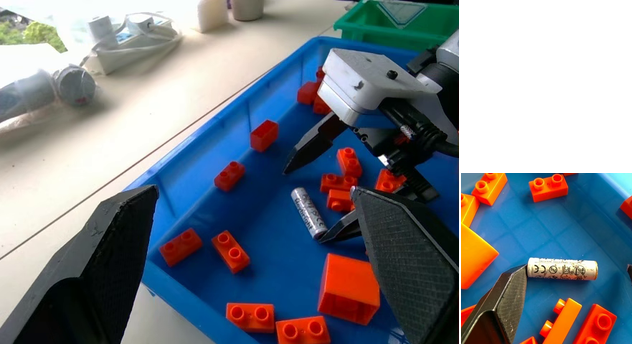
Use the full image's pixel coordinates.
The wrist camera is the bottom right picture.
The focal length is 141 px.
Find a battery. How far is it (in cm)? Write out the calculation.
Pixel: (562, 269)
Edges: (527, 267), (597, 271)
Apparent span = sqrt((597 - 527)**2 + (271 - 267)**2) = 70 px
Real span ~ 4.8 cm
Distance = focal length * real span / apparent span = 141 * 4.8 / 70 = 9.7 cm
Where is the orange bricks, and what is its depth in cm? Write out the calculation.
Pixel: (548, 187)
Edges: (531, 191), (566, 183)
Apparent span = sqrt((566 - 531)**2 + (191 - 183)**2) = 36 px
Real span ~ 3.3 cm
Distance = focal length * real span / apparent span = 141 * 3.3 / 36 = 12.9 cm
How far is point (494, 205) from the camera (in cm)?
12.8
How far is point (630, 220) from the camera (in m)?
0.13
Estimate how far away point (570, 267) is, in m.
0.10
